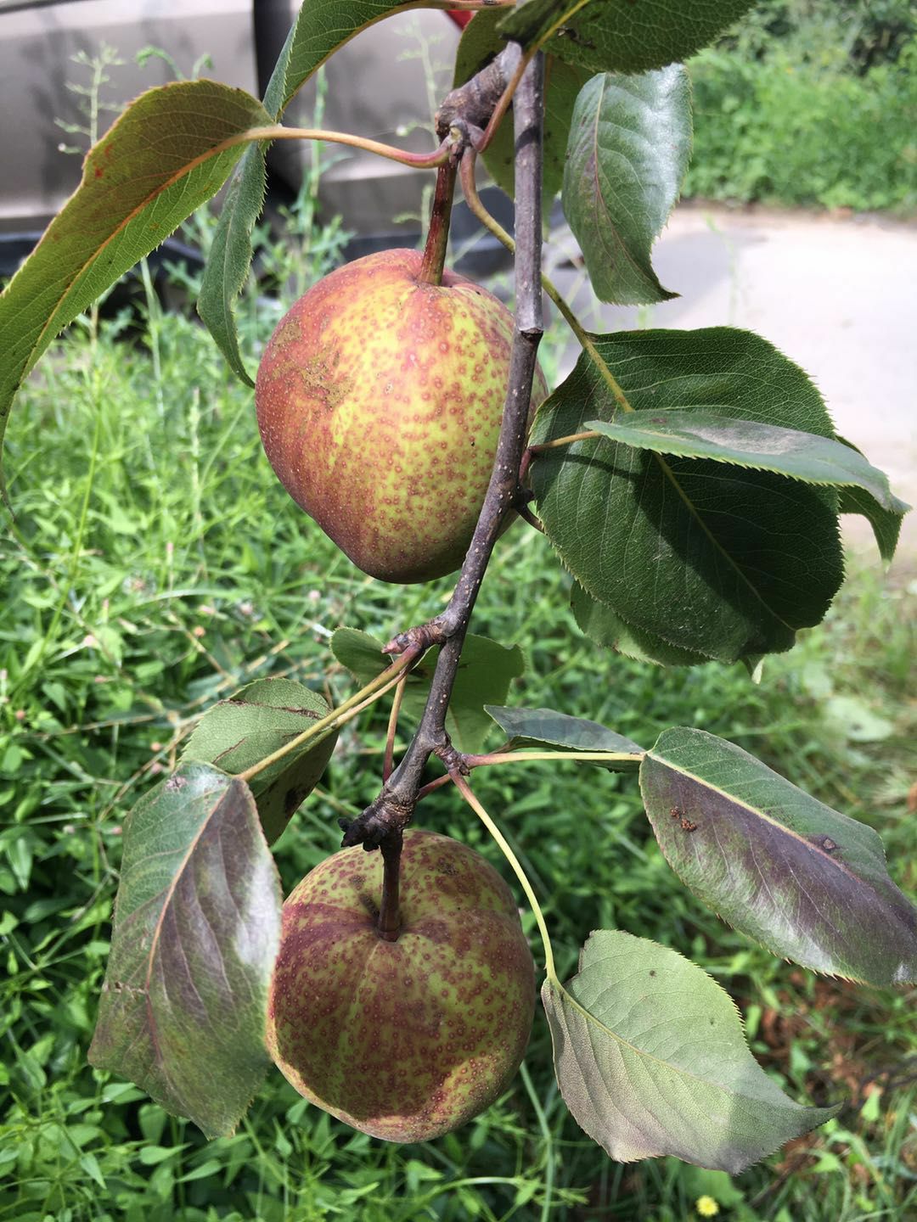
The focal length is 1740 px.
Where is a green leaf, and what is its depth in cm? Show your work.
Position in the image: (192, 951)
Endpoints: (188, 1116), (199, 764)
Span in pixels = sqrt((199 - 188)^2 + (1116 - 764)^2) = 352 px
Real span: about 6.3 cm
Depth = focal length * real span / span in pixels = 1740 * 6.3 / 352 = 31.1 cm
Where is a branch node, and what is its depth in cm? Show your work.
Position in the image: (478, 94)
Endpoints: (439, 137), (521, 47)
Span in pixels = sqrt((521 - 439)^2 + (137 - 47)^2) = 122 px
Real span: about 2.6 cm
Depth = focal length * real span / span in pixels = 1740 * 2.6 / 122 = 37.1 cm
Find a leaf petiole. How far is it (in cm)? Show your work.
Position in the image: (514, 869)
Endpoints: (456, 771), (561, 986)
Span in pixels = sqrt((561 - 456)^2 + (986 - 771)^2) = 239 px
Real span: about 4.8 cm
Depth = focal length * real span / span in pixels = 1740 * 4.8 / 239 = 34.9 cm
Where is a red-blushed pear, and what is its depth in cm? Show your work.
Position in the image: (388, 410)
Endpoints: (388, 250), (392, 580)
Span in pixels = sqrt((392 - 388)^2 + (580 - 250)^2) = 330 px
Real span: about 6.9 cm
Depth = focal length * real span / span in pixels = 1740 * 6.9 / 330 = 36.4 cm
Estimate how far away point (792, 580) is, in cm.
37.5
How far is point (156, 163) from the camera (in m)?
0.334
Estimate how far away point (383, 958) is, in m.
0.379
